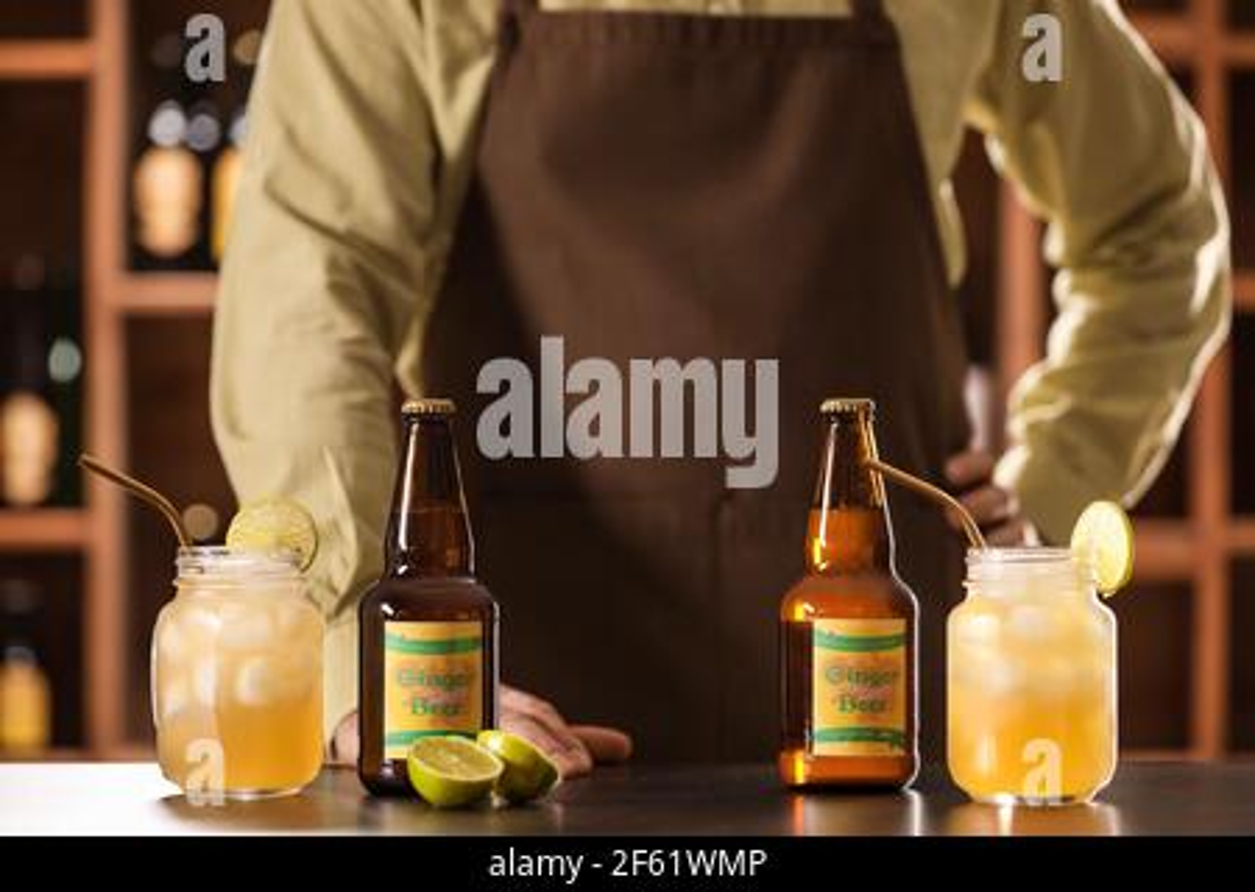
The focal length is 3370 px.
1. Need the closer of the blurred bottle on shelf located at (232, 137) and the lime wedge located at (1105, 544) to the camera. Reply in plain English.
Of the blurred bottle on shelf located at (232, 137) and the lime wedge located at (1105, 544), the one in front from the camera's view is the lime wedge.
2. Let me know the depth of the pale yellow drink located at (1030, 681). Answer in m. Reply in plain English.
Seen from the camera, the pale yellow drink located at (1030, 681) lies at a depth of 1.70 meters.
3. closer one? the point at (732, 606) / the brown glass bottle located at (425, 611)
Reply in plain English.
Between the point at (732, 606) and the brown glass bottle located at (425, 611), the lens is nearest to the brown glass bottle located at (425, 611).
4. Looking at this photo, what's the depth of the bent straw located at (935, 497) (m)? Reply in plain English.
The bent straw located at (935, 497) is at a depth of 1.83 meters.
